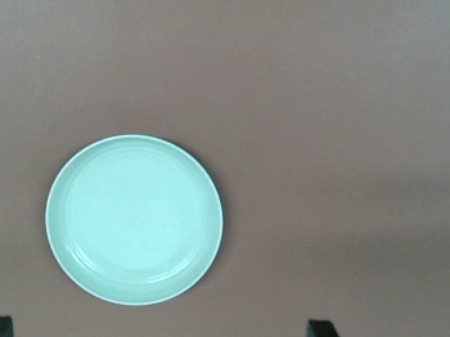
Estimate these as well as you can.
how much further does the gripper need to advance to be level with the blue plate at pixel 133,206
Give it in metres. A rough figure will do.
0.41
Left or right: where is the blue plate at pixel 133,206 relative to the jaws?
left
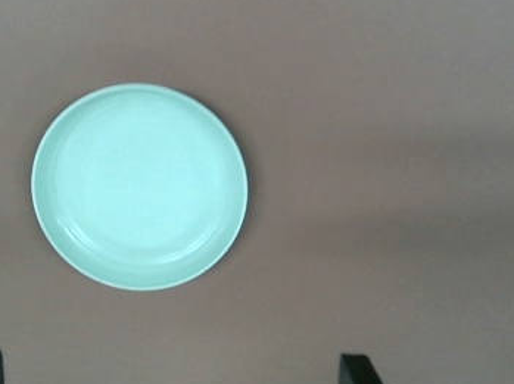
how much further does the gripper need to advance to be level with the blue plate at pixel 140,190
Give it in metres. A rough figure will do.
0.38
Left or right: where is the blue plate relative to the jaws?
left
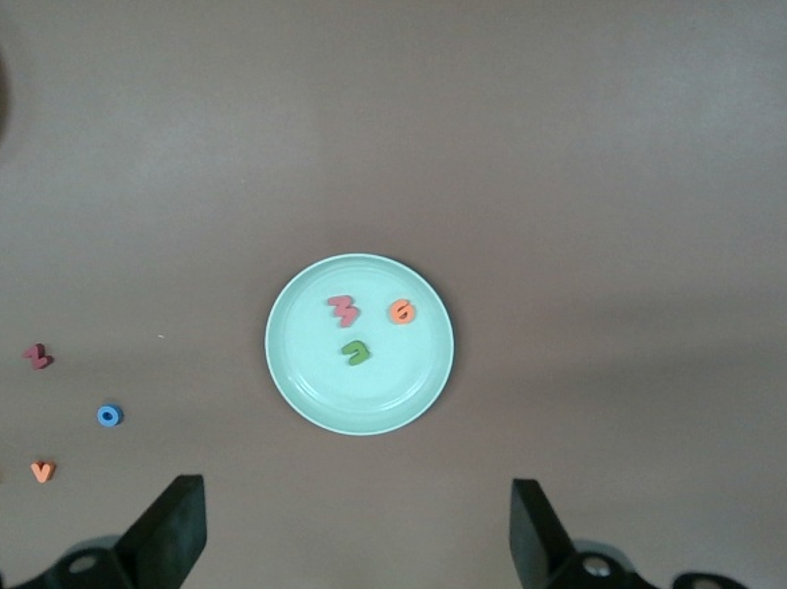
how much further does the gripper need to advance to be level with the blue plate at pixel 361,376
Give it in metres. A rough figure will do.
0.40
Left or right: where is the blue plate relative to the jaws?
left
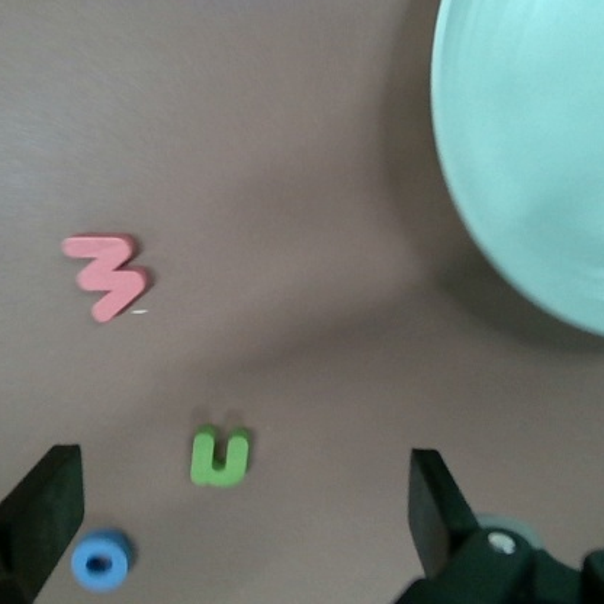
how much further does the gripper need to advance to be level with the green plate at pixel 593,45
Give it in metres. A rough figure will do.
0.06
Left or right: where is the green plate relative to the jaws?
right
